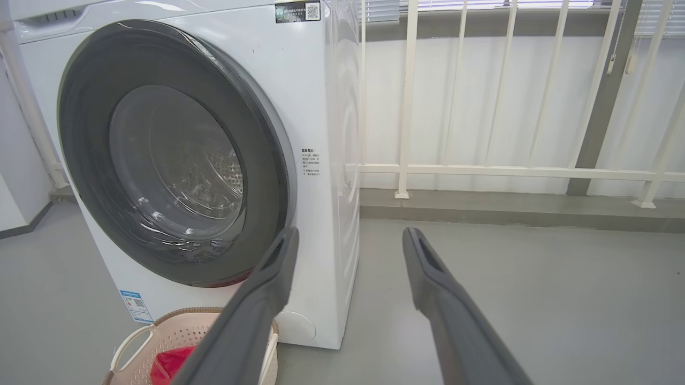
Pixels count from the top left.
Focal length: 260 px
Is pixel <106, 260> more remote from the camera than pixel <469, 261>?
Nope
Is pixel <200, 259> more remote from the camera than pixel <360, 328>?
Nope
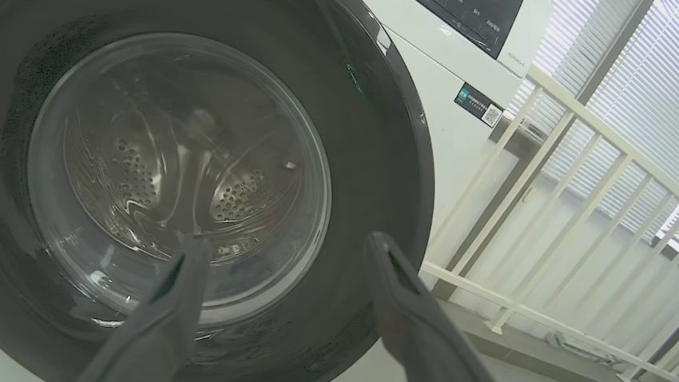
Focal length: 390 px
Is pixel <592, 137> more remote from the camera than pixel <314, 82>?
Yep
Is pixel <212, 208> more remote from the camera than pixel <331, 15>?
Yep
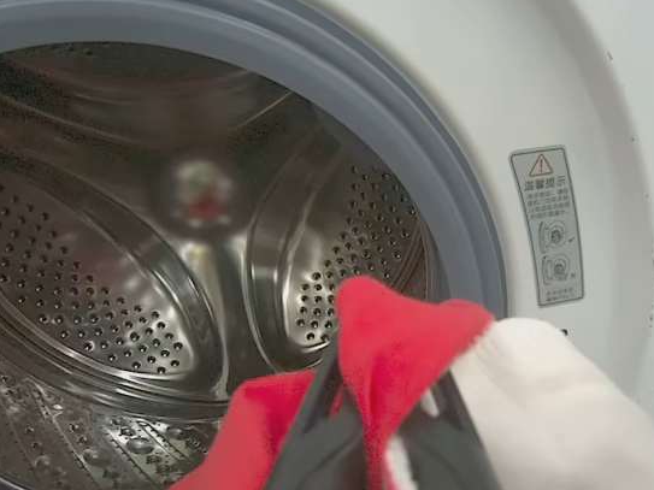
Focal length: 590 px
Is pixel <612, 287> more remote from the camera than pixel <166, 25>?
Yep
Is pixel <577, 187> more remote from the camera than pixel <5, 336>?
Nope
